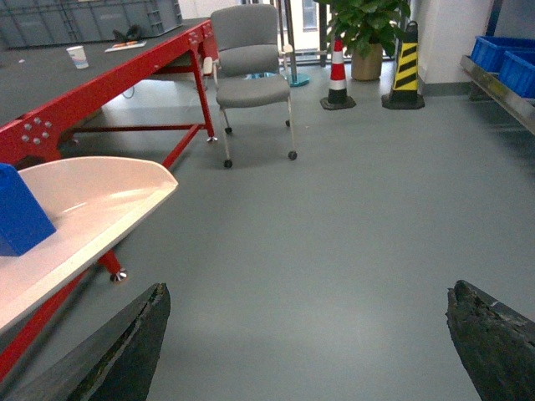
In the pointing direction, the distance still to close between the jaws and the tray at (78, 209) is 24.0 centimeters.
The tray at (78, 209) is positioned to the gripper's left.
